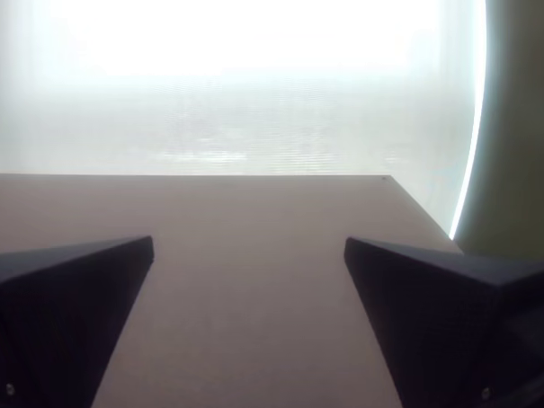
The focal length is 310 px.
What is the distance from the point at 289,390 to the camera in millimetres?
194

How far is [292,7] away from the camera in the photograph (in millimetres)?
551

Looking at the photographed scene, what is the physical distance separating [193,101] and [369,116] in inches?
15.45

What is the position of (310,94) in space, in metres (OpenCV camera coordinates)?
(0.085, -0.232, 0.631)

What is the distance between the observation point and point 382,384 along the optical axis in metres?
0.19

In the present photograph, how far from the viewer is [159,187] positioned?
0.51 meters

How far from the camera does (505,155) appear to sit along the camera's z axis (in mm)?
678

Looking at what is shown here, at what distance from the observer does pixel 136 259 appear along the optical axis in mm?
93

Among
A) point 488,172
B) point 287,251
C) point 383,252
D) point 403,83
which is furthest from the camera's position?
point 488,172

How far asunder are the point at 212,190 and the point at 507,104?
765 mm

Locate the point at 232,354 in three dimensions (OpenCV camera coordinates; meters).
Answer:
(-0.029, 0.121, 0.224)

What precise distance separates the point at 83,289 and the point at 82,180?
1.895 feet

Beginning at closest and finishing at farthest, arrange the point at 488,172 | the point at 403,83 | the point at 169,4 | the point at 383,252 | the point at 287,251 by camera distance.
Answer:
the point at 383,252 → the point at 287,251 → the point at 169,4 → the point at 403,83 → the point at 488,172

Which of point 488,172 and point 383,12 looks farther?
point 488,172

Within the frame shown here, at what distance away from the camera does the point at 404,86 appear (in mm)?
626

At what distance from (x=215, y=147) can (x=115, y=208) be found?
0.30 metres

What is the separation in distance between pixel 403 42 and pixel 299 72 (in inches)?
10.09

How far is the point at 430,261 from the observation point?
67mm

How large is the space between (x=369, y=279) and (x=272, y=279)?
22.3cm

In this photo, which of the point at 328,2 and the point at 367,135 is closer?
the point at 328,2

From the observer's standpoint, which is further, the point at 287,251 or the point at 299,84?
the point at 299,84

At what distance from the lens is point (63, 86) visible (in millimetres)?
593

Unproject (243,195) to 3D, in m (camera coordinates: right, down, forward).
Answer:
(-0.045, -0.013, 0.488)
